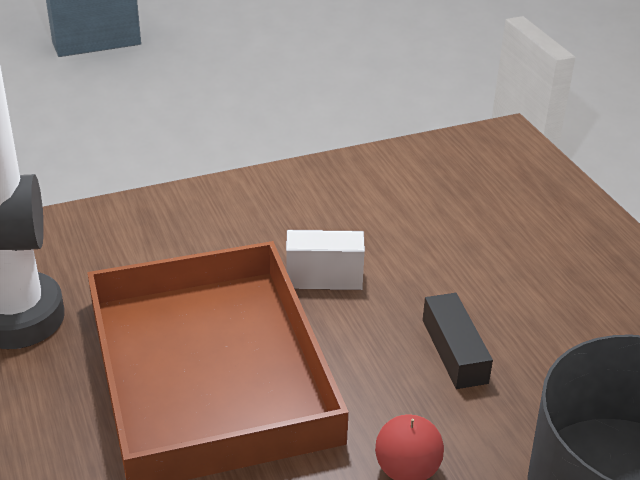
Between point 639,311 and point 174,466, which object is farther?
point 639,311

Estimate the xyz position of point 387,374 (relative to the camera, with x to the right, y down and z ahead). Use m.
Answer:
(0.073, 0.145, 1.093)

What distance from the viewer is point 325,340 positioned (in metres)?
1.13

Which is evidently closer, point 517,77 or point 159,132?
point 517,77

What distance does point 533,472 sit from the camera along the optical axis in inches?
37.26

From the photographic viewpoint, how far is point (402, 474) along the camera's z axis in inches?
37.21

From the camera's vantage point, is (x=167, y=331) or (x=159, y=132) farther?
(x=159, y=132)

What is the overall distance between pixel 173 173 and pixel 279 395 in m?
2.03

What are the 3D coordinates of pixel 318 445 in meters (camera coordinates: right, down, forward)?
(-0.001, 0.202, 1.001)

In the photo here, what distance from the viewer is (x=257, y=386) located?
1070 millimetres

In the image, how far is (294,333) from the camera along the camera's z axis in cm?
113.7

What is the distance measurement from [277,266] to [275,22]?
9.271 ft

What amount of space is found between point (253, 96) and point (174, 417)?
2.46m

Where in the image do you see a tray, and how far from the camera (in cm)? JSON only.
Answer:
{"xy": [212, 364], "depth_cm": 109.5}

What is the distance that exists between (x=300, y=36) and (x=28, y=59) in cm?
98.1

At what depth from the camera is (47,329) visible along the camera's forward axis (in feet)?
3.67

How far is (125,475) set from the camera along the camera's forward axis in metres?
0.97

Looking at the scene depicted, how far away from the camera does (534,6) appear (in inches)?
158.44
